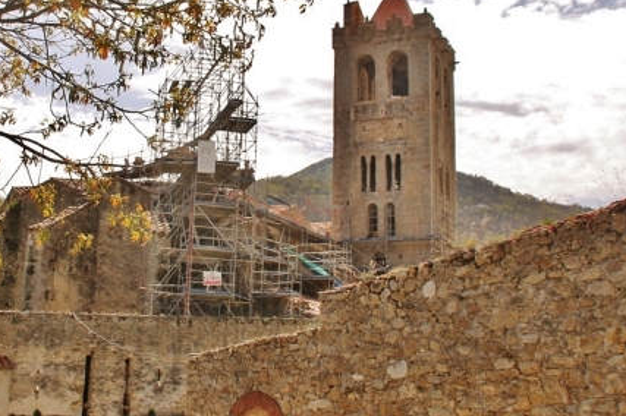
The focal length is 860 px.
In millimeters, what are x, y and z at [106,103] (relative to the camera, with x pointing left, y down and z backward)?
(1720, -872, -6992)

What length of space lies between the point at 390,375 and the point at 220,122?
25.0 meters

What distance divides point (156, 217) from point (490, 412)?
78.6ft

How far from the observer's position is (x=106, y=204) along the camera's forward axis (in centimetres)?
2992

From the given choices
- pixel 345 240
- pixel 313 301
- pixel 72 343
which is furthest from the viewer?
pixel 345 240

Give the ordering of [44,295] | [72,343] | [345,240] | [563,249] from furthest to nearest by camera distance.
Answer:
[345,240]
[44,295]
[72,343]
[563,249]

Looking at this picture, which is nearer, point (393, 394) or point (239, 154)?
point (393, 394)

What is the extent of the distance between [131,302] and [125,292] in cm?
44

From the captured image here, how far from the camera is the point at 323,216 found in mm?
74119

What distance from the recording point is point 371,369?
784 cm

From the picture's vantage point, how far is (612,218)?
18.6 ft

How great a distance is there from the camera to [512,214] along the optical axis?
80.8m

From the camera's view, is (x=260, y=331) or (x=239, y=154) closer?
(x=260, y=331)

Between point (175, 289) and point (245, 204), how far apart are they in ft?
13.4

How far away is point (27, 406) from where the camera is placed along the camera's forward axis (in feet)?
63.7

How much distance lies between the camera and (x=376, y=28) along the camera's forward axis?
50.0 metres

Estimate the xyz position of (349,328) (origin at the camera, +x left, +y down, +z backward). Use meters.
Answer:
(-0.34, 1.15, -8.25)

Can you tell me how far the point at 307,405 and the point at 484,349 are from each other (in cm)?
321

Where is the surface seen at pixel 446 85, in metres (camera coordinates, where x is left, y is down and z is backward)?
(-7.97, -7.35, -51.79)

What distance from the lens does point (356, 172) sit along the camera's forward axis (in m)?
49.4

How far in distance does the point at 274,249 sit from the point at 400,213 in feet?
50.4

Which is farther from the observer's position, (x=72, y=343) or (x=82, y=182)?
(x=72, y=343)

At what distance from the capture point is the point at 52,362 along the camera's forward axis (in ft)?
65.3
